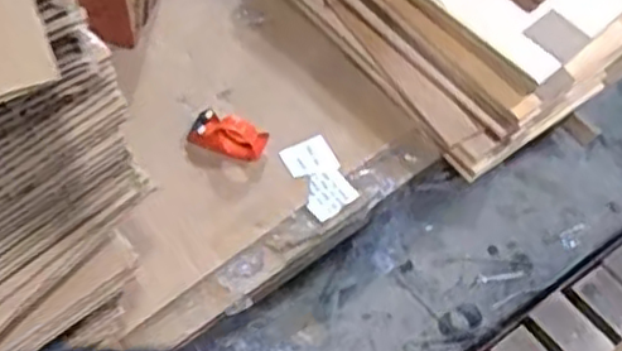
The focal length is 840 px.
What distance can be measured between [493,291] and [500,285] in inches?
0.82

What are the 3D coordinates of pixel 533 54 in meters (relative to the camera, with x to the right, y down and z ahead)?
(0.358, -0.195, 1.413)

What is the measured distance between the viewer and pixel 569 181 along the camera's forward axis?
2348 mm

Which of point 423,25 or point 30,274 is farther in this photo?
point 423,25

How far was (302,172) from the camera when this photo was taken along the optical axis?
1.483 m

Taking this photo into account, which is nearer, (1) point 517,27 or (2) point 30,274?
(2) point 30,274

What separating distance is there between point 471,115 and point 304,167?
305 millimetres

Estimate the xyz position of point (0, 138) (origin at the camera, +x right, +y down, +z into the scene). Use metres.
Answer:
(-0.273, -0.033, 0.726)

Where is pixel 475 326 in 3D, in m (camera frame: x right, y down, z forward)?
(0.409, 0.380, 2.137)

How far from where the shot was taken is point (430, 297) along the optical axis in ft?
7.119

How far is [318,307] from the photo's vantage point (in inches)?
82.64

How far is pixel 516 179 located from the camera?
2277mm

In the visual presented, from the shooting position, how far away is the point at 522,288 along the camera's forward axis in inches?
86.23

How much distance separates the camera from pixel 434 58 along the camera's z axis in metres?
1.532

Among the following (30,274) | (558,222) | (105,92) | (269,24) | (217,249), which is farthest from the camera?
(558,222)

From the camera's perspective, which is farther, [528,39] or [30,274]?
[528,39]

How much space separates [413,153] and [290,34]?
1.073ft

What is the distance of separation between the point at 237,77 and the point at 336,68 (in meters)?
0.191

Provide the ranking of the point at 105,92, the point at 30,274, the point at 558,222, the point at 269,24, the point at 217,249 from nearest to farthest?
the point at 105,92 → the point at 30,274 → the point at 217,249 → the point at 269,24 → the point at 558,222

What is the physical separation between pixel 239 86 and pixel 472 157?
43.5 centimetres

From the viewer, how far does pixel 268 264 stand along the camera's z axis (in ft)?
4.633

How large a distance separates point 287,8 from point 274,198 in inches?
16.06

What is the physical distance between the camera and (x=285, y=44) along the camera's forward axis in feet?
5.313
